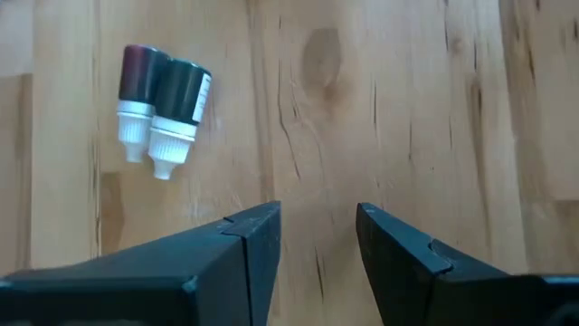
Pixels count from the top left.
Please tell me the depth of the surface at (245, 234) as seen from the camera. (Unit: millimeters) Approx. 68 mm
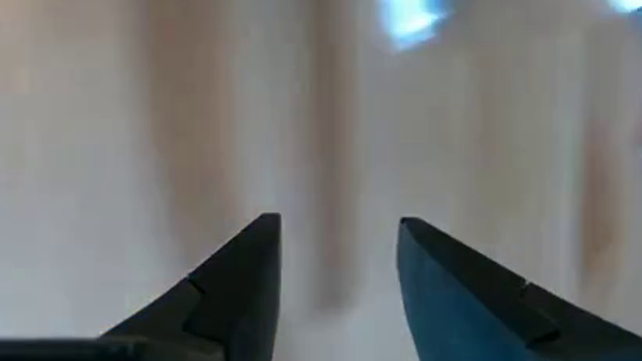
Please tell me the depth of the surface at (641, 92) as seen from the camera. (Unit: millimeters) Approx. 196 mm
